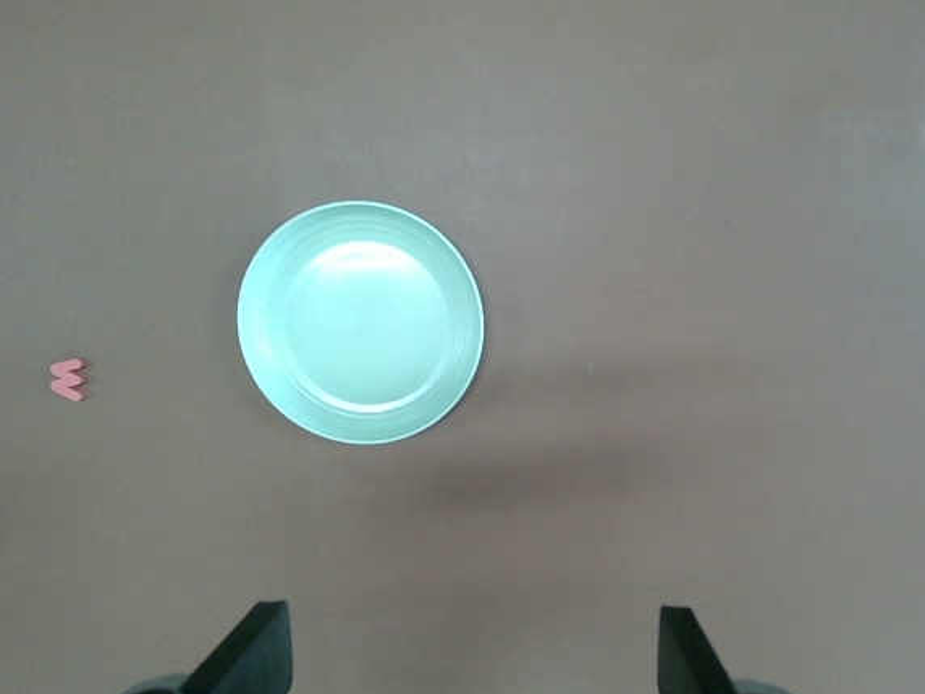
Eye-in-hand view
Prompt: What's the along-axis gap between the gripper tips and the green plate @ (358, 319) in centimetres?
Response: 38.0

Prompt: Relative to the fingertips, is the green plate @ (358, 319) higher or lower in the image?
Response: higher

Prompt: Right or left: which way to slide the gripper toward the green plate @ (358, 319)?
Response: left

